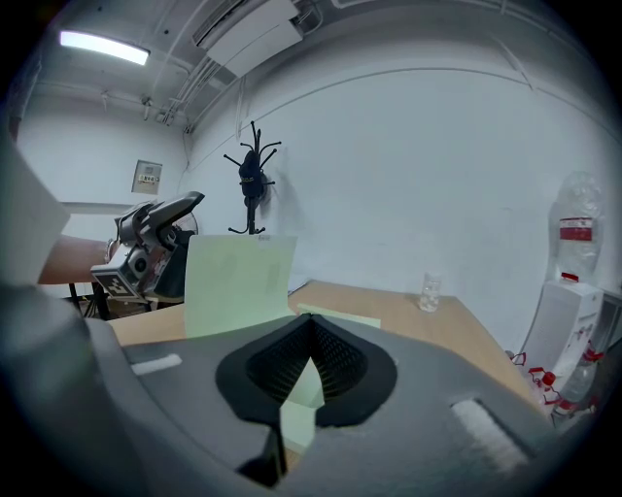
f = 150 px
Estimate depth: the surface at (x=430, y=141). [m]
0.515 meters
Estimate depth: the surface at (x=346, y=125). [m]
0.719 meters
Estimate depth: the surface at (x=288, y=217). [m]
0.942 meters
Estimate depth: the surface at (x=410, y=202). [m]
0.597 meters
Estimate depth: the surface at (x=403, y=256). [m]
0.622 meters
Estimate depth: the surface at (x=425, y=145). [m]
0.531 meters
